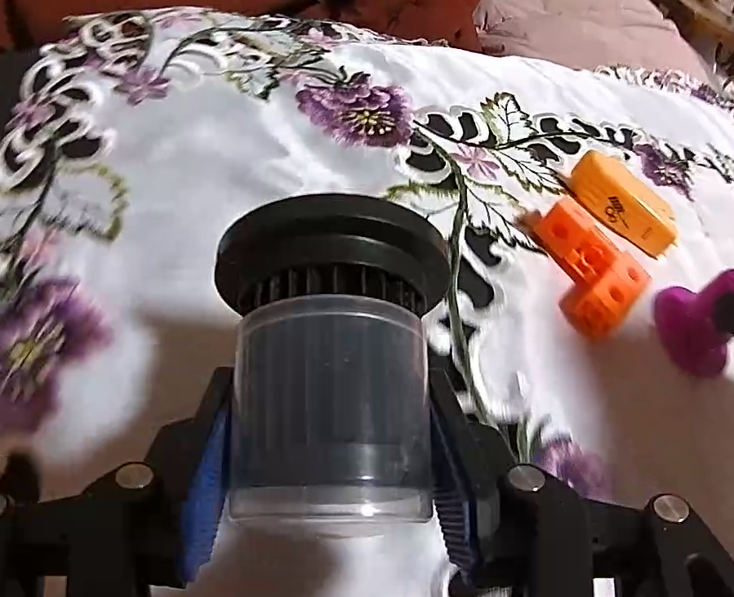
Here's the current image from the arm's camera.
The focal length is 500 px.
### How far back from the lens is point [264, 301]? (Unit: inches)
4.1in

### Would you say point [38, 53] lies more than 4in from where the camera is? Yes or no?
yes

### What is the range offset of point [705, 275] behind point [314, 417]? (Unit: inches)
7.0in

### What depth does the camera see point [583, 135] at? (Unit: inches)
12.1in

